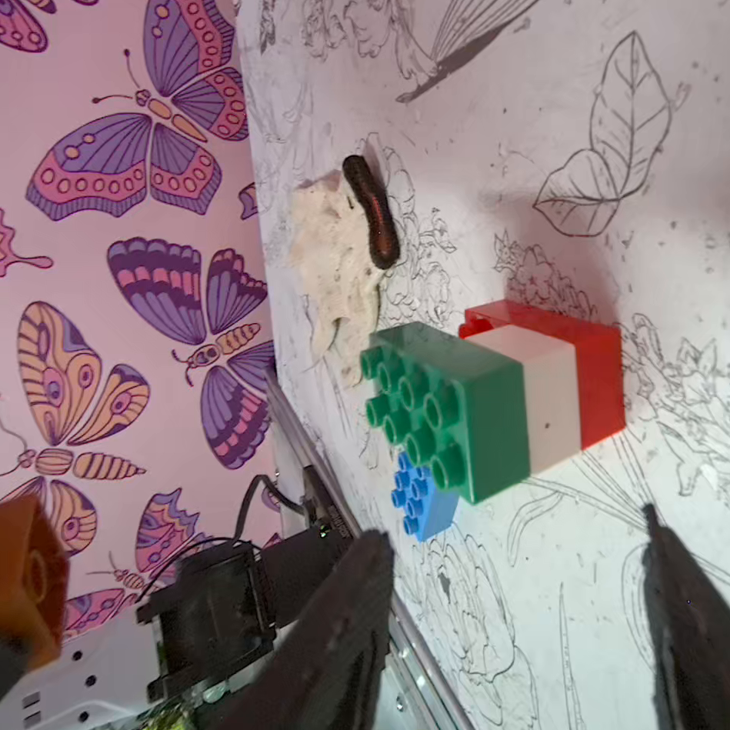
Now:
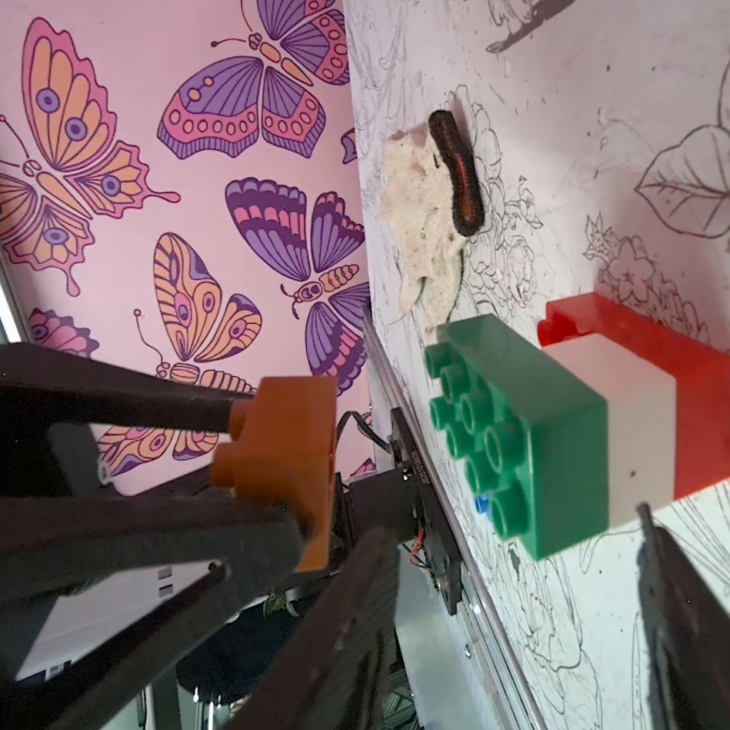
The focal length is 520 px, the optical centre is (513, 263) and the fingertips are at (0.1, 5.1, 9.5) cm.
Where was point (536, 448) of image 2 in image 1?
[468, 404]
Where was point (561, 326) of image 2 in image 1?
[478, 324]
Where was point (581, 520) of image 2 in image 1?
[508, 467]
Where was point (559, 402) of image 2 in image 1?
[484, 366]
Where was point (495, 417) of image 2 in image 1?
[431, 388]
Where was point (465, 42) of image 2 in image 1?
[374, 94]
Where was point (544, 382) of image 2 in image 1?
[469, 356]
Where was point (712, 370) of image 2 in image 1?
[602, 340]
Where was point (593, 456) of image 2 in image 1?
[514, 410]
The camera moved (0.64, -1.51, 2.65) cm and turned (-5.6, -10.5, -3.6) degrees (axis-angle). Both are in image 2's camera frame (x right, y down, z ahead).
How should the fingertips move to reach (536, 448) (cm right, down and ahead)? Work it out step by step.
Match in image 1: (468, 404)
Lens distortion: small
With the camera's turn undone = (468, 404) rotated by (5.6, 10.5, 3.6) degrees = (556, 350)
Disparity in y = 350 - 448 = -98 px
Pixels from centre = 350 - 263 = 87 px
Depth = (focal length * move down - pixels from centre * move ahead) / disparity = (520 * (-1.51) - 87 * 2.65) / (-98) = (-785.2 - 230.55) / (-98) = -1015.75 / (-98) = 10.4 cm
Right of the camera ~ 0.5 cm
Down from the camera ~ 3.5 cm
From the fingertips = (right, down, depth) - fingertips = (0.5, 3.5, 10.4) - (0.1, 5.1, 9.5) = (0.4, -1.6, 0.9) cm
Is that point where the fingertips would close? no
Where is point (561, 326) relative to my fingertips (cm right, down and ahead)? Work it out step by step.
Match in image 1: (478, 324)
Lens distortion: small
With the camera's turn undone = (478, 324) rotated by (5.6, 10.5, 3.6) degrees = (571, 274)
Disparity in y = 274 - 326 = -52 px
Pixels from centre = 274 - 263 = 11 px
Depth = (focal length * move down - pixels from centre * move ahead) / disparity = (520 * (-1.51) - 11 * 2.65) / (-52) = (-785.2 - 29.15) / (-52) = -814.35 / (-52) = 15.7 cm
Right of the camera = (x - centre x) * depth / focal length = (561 - 513) * 15.7 / 520 = 1.4 cm
Down from the camera = (y - centre y) * depth / focal length = (326 - 263) * 15.7 / 520 = 1.9 cm
From the fingertips = (right, down, depth) - fingertips = (1.4, 1.9, 15.7) - (0.1, 5.1, 9.5) = (1.3, -3.2, 6.2) cm
Is that point where the fingertips would close? no
